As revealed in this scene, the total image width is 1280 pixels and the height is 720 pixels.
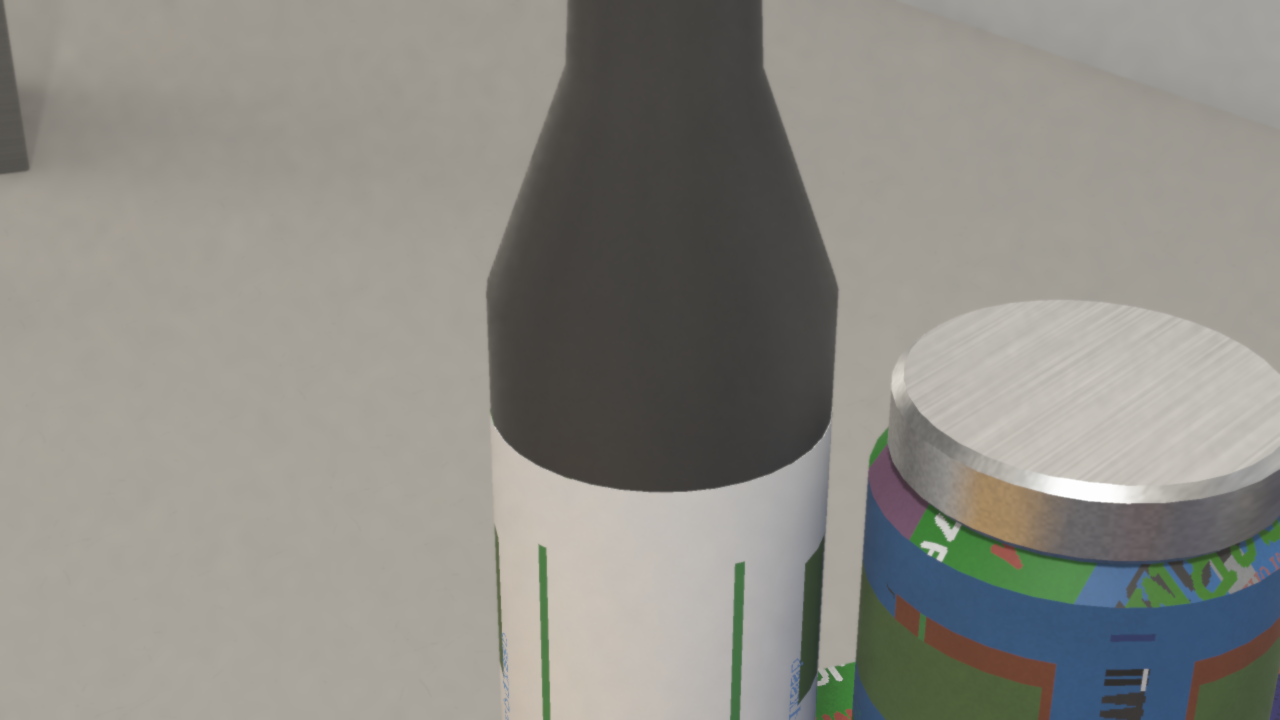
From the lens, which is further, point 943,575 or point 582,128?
point 943,575

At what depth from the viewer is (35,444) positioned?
2.24 m

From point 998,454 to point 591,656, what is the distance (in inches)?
3.06

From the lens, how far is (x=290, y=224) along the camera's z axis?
2.77 metres

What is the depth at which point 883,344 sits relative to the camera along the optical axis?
2457mm

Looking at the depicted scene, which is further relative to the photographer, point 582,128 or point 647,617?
point 647,617

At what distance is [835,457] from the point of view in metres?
2.21

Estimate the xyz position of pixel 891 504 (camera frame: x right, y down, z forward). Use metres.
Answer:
(0.044, 0.025, 0.342)

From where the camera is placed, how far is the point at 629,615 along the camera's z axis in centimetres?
33.2

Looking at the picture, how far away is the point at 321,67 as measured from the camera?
3.35m

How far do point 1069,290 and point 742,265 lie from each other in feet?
7.71

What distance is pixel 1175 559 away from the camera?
31.9 centimetres

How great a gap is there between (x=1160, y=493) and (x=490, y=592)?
66.85 inches

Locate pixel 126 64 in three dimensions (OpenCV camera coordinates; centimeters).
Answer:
(-87.7, -50.5, 336.0)

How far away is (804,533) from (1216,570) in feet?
0.22

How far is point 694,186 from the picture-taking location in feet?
1.00

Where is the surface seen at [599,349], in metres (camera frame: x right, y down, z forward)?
(-0.006, -0.002, 0.310)

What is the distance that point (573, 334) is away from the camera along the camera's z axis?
12.28 inches

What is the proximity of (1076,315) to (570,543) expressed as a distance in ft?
0.35

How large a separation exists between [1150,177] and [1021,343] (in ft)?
8.80
